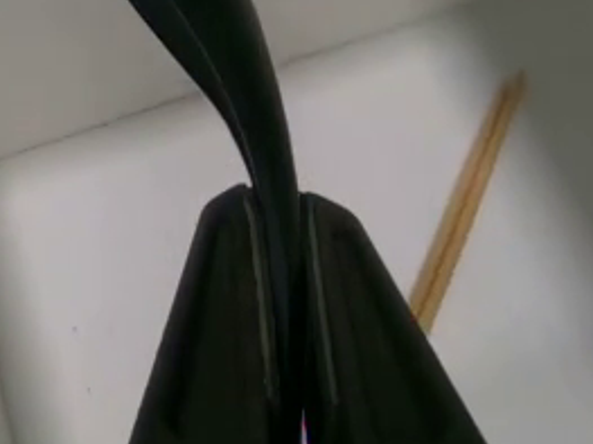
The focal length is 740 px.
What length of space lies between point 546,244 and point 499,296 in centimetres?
3.9

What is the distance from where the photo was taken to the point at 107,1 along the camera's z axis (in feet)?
0.995

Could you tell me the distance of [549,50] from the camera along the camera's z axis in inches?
17.45

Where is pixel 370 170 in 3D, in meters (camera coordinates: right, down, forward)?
(0.038, -0.028, 0.409)

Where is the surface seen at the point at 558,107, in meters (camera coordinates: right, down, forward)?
(0.144, -0.064, 0.430)

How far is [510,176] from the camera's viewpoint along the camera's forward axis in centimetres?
41.3

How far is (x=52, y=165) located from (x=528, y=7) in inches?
11.37

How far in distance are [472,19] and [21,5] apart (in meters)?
0.264

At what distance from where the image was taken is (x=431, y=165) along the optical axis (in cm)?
41.3

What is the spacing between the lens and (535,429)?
358 mm

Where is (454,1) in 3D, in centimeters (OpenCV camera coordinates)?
(8.7, -12.5, 43.0)

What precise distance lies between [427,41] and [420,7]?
24 millimetres

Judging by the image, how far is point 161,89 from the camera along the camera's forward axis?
1.240ft

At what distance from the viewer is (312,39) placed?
1.325 ft

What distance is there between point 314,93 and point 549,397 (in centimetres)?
20.2

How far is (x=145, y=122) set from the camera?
15.51 inches

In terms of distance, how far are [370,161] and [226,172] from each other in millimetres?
79

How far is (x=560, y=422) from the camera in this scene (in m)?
0.360
